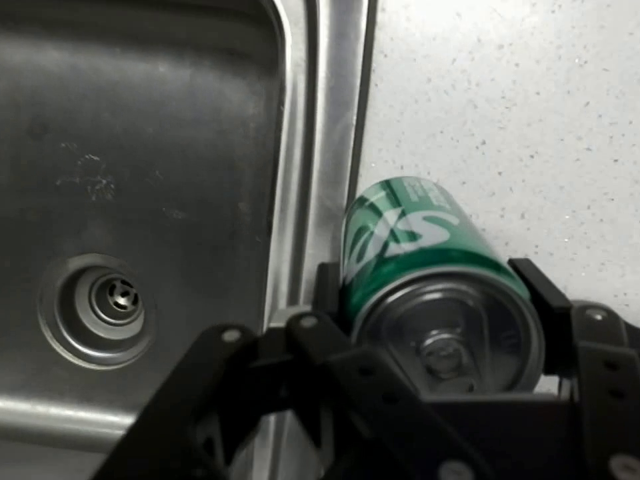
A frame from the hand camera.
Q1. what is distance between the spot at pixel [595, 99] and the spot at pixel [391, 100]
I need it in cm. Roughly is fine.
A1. Around 13cm.

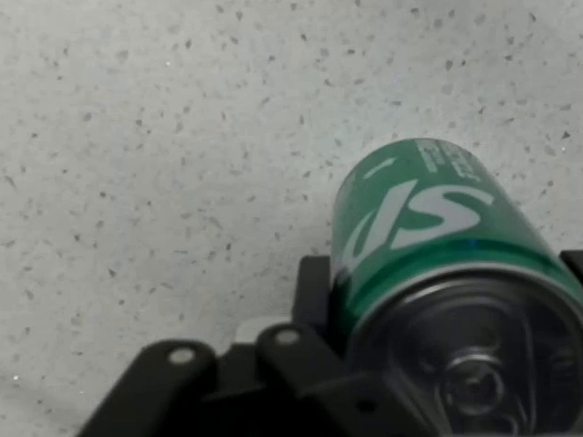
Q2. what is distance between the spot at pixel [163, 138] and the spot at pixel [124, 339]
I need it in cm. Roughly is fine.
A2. Around 8cm.

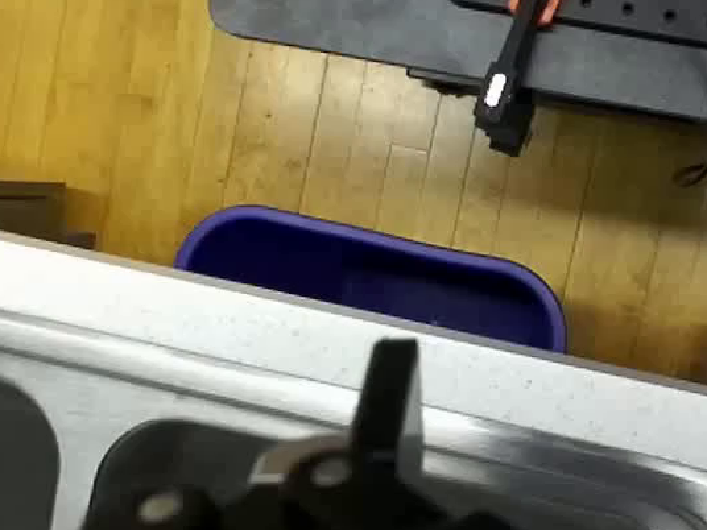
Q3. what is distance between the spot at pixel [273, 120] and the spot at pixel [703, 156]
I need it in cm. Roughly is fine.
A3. Around 63cm.

